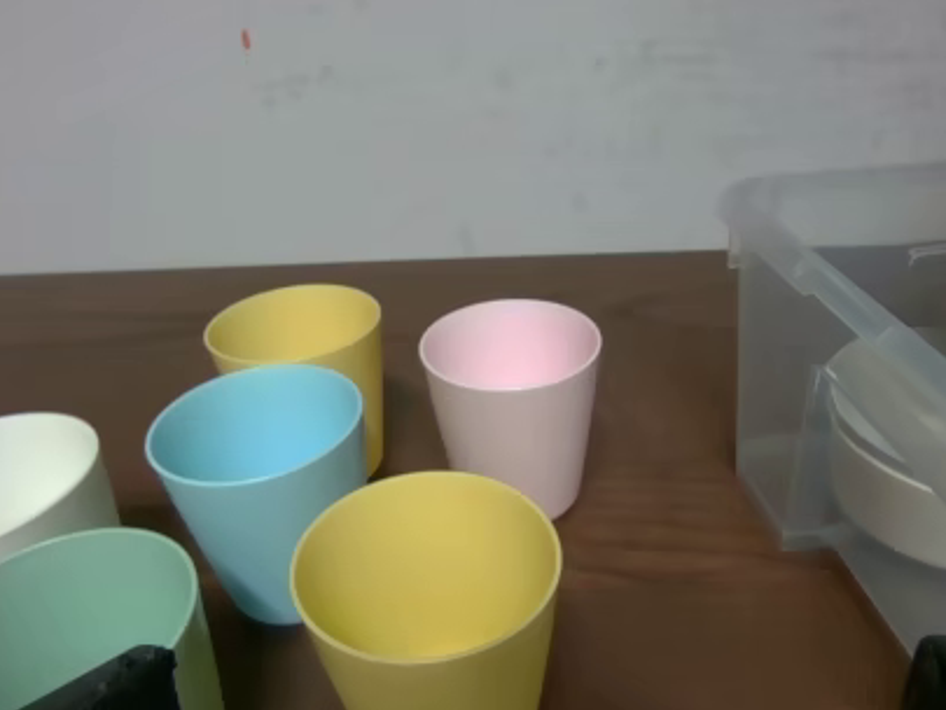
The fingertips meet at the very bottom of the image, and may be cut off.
Input: Can you tell me the distance from the gripper's fingers to the green cup at pixel (92, 596)?
Output: Roughly 0.193 m
Input: Current distance from fingertips to the yellow cup at pixel (430, 554)?
Output: Roughly 0.161 m
Input: Do we move right or left to line up with the container at pixel (881, 251)?
Output: Right
